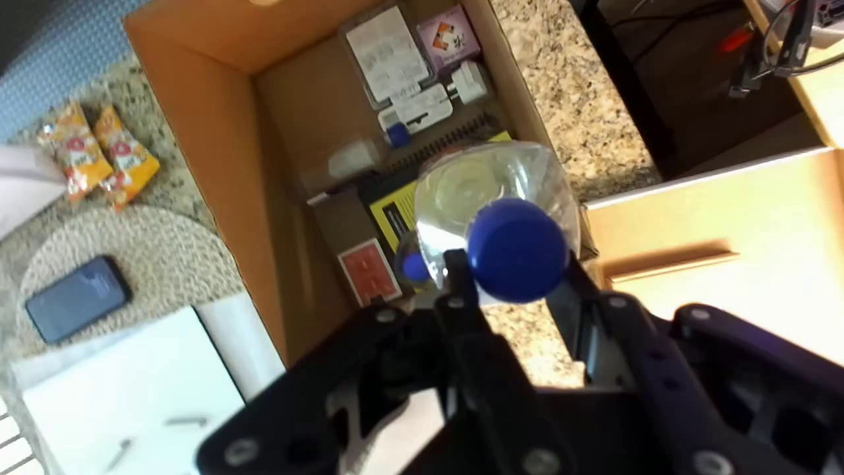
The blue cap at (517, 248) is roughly 0.030 meters across.
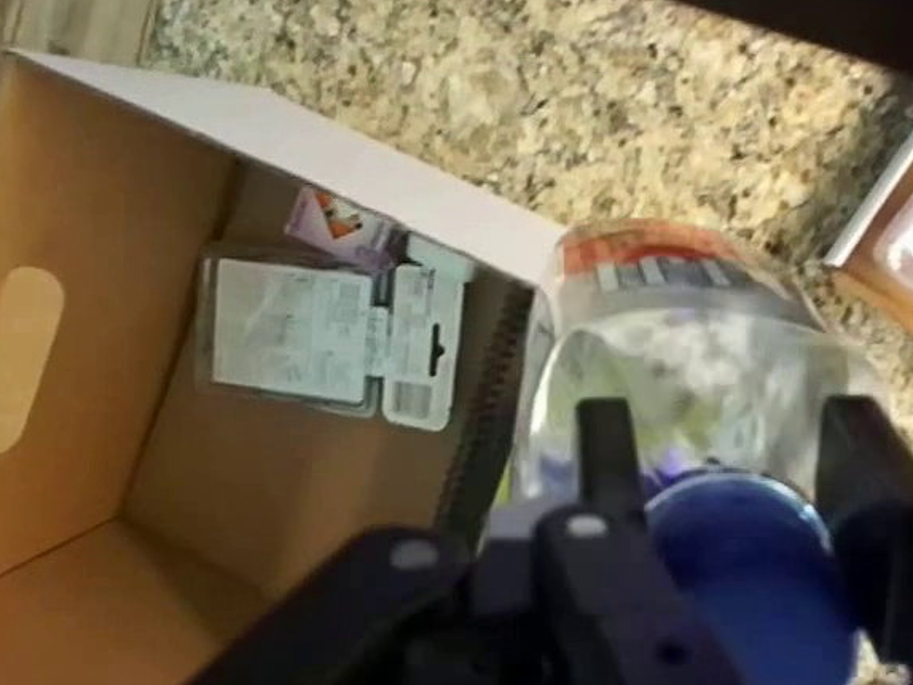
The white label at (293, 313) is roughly 0.102 meters across.
